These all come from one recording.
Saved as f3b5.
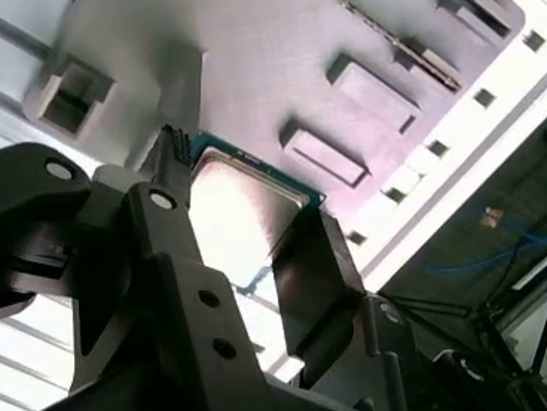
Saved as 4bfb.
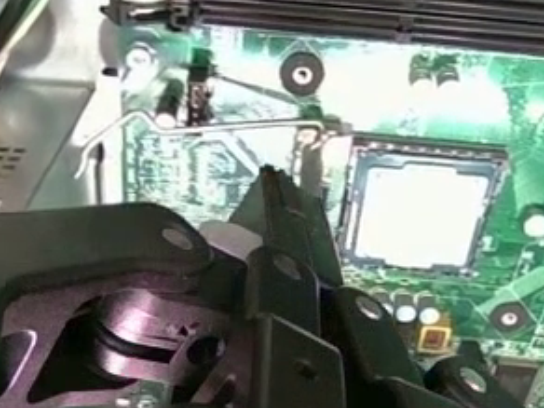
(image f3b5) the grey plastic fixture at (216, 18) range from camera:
0.33 metres.
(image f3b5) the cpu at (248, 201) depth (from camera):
0.15 metres.
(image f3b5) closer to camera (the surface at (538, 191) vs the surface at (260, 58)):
The surface at (260, 58).
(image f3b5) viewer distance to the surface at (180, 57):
0.34 metres.
